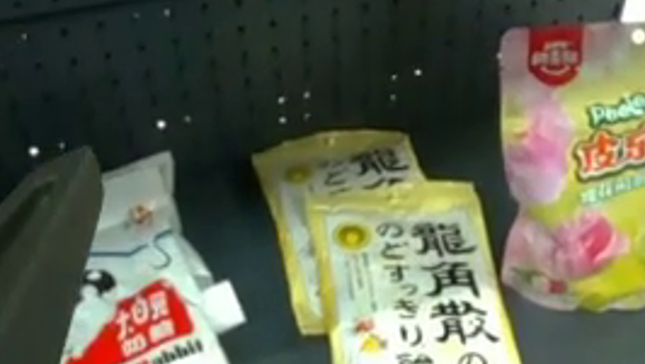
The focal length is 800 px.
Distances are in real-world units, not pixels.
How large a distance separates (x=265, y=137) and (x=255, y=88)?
0.05m

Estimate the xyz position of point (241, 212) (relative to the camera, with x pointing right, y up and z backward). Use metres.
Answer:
(-0.062, -0.024, -0.621)

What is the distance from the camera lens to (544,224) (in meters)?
0.51

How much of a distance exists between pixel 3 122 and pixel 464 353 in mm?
362

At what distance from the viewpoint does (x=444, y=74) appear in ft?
2.19

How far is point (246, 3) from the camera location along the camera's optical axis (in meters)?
0.58

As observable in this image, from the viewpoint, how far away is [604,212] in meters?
0.51

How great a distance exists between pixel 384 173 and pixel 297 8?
0.14 meters

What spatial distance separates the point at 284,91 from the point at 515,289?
0.23m

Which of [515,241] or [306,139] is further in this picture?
[306,139]

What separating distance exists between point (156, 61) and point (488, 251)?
27.6 centimetres

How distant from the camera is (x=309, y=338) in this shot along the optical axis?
1.758 ft

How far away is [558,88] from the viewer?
47.5 cm

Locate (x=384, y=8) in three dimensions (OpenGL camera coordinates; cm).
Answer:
(4.8, 13.2, -61.5)

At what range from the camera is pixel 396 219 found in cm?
58.3

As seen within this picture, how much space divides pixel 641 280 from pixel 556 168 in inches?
4.57

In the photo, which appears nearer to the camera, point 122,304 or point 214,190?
point 122,304

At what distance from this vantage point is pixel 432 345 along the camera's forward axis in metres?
0.51

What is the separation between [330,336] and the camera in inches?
20.36

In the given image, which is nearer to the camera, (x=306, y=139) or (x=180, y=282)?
(x=180, y=282)

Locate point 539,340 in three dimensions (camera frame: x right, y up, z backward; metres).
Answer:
(0.148, -0.109, -0.534)
